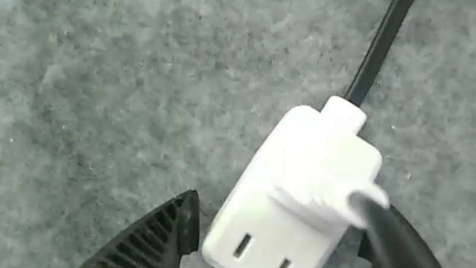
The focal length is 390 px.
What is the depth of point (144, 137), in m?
0.14
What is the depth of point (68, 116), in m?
0.14
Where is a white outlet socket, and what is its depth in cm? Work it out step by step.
Location: (294, 195)
Opposite edges: (250, 161), (345, 232)
Size in pixels = sqrt((345 - 250)**2 + (232 - 161)**2) = 119 px
Physical size ~ 3.5 cm
Distance from the camera = focal length * physical size / size in pixels = 390 * 3.5 / 119 = 11.5 cm
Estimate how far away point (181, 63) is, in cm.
13.4
